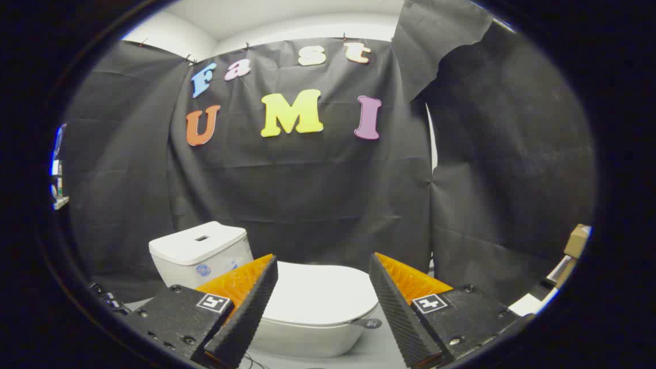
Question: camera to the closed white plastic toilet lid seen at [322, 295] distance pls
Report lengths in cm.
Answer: approx. 45.0 centimeters

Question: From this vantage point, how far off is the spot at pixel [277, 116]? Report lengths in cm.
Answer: approx. 105.4 centimeters

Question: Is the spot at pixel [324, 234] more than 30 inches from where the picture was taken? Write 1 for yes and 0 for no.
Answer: 1

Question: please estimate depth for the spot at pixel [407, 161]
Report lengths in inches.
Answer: approx. 39.9 inches

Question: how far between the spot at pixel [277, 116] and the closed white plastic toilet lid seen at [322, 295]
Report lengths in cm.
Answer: approx. 110.0 centimeters

